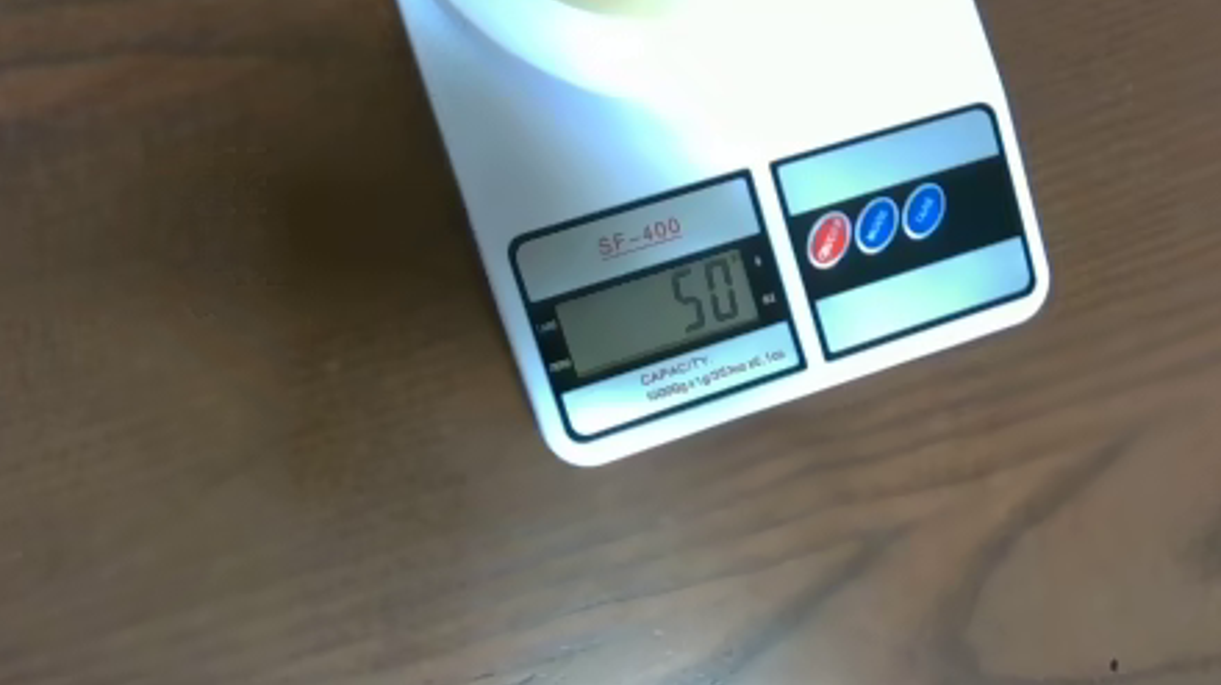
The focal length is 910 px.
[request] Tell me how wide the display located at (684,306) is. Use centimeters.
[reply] 2.0cm
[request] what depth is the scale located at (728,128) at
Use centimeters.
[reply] 23.7cm
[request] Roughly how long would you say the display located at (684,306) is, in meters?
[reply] 0.051m
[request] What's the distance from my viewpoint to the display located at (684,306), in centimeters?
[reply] 23.8cm
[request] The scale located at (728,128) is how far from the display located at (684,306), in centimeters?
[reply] 4.8cm
